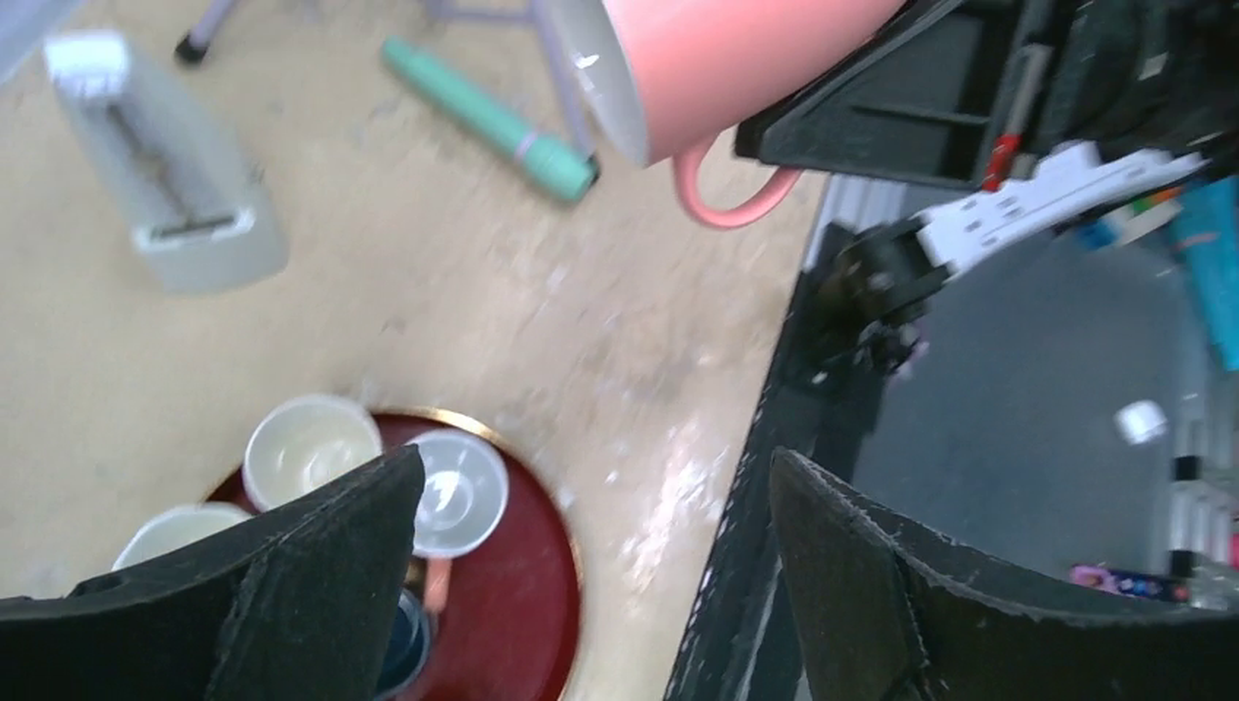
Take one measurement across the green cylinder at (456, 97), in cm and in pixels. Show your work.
Physical span ≈ 23.8 cm
Endpoints: (383, 47), (588, 189)
Span in pixels = √((588 - 383)² + (189 - 47)²) = 249 px
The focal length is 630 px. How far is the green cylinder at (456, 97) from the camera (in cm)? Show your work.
Distance from the camera = focal length × physical span / span in pixels = 630 × 23.8 / 249 = 60.2 cm
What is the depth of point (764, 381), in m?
0.62
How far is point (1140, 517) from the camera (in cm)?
69.0
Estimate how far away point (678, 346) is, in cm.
60.7
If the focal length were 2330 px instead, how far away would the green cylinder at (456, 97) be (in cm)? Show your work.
Distance from the camera = focal length × physical span / span in pixels = 2330 × 23.8 / 249 = 222.7 cm
